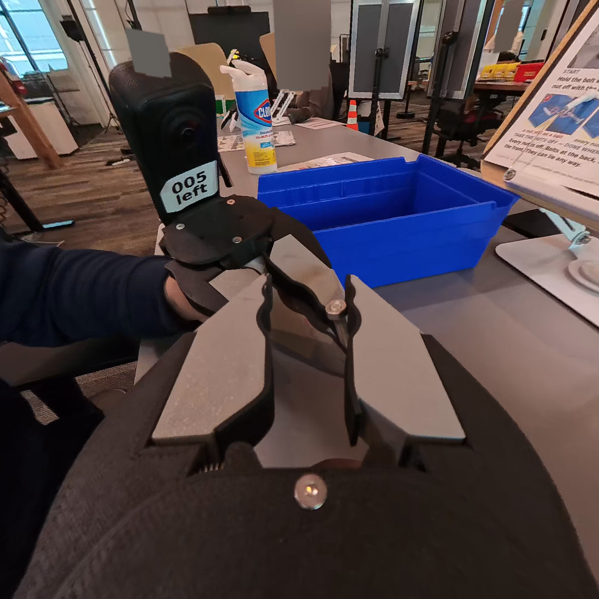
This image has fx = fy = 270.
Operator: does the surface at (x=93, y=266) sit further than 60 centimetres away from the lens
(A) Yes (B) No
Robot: (B) No
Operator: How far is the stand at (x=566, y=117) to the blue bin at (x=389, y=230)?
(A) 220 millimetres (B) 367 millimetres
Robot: (A) 220 millimetres
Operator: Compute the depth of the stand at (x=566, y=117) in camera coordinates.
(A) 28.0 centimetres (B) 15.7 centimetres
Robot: (A) 28.0 centimetres
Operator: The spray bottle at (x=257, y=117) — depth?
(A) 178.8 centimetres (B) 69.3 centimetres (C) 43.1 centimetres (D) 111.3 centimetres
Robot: (B) 69.3 centimetres
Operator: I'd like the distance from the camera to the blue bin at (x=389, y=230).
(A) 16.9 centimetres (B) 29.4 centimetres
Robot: (B) 29.4 centimetres
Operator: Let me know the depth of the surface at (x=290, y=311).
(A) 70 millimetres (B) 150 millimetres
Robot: (B) 150 millimetres
